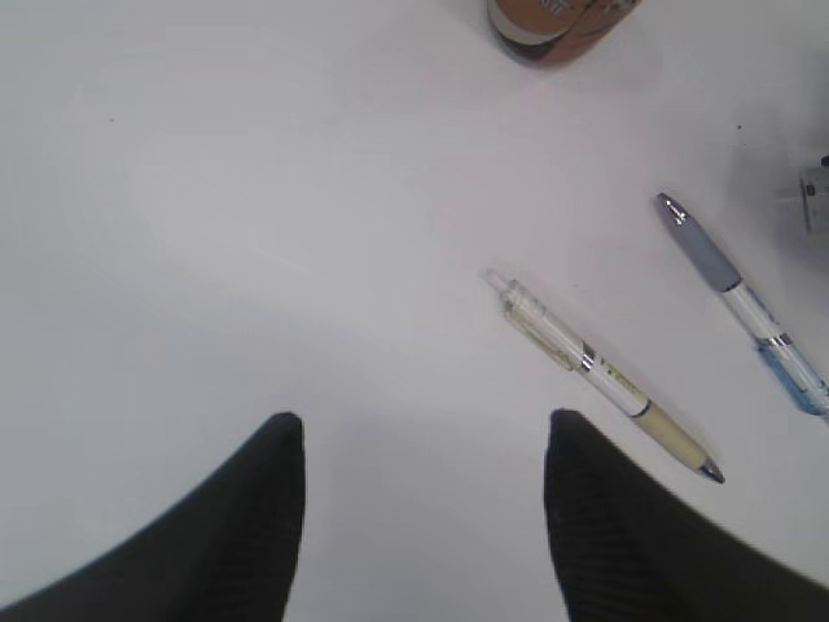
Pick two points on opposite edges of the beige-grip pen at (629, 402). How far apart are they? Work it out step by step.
True size ~ 15.0 cm
Edge pixels: (483, 274), (719, 482)
Size in pixels = sqrt((719 - 483)**2 + (482 - 274)**2) = 315 px
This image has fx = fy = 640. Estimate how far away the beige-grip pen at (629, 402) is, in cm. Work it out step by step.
Depth = focal length * true size / size in pixels = 640 * 15.0 / 315 = 30.5 cm
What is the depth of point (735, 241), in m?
0.319
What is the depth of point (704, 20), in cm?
32.0
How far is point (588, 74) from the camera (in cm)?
30.8
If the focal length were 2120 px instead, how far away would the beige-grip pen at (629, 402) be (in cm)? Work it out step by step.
Depth = focal length * true size / size in pixels = 2120 * 15.0 / 315 = 101.0 cm
